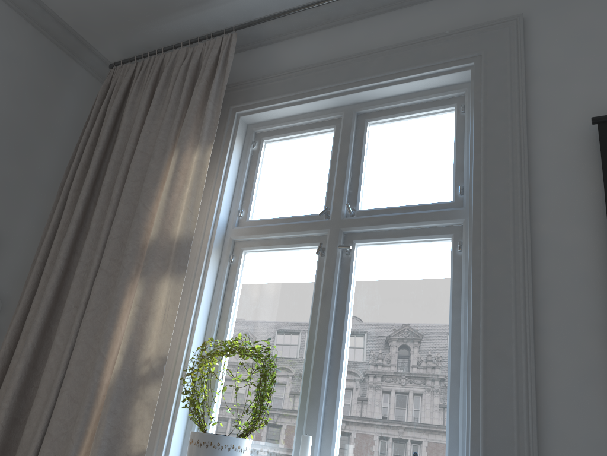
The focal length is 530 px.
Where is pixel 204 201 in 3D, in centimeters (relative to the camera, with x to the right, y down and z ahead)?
(-44, -16, 231)

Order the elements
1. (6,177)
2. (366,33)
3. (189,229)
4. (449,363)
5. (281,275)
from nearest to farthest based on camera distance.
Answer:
(449,363) < (189,229) < (281,275) < (366,33) < (6,177)

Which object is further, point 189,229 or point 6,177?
point 6,177

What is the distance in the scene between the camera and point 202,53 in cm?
244

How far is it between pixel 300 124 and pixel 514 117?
37.6 inches

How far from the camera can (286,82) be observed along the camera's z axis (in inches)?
93.6

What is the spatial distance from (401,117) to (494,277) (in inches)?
33.8

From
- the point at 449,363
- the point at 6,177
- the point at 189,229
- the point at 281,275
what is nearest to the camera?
the point at 449,363

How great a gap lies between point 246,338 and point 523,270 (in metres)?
0.98

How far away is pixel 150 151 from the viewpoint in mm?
2278

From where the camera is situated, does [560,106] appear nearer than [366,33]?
Yes

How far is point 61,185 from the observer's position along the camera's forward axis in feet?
8.00

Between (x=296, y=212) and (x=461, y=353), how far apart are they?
92 cm

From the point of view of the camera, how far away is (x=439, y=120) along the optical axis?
210 cm

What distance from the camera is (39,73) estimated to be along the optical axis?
2683 millimetres

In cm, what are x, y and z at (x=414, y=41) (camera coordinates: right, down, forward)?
(45, -79, 212)

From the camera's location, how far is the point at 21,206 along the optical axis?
8.36 ft

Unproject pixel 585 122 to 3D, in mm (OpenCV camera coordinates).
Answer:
(907, -372, 1691)

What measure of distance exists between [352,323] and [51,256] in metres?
1.33

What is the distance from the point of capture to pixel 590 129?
1.67 m

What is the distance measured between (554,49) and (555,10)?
0.58ft

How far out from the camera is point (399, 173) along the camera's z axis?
2.08 meters

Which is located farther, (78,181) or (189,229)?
(78,181)
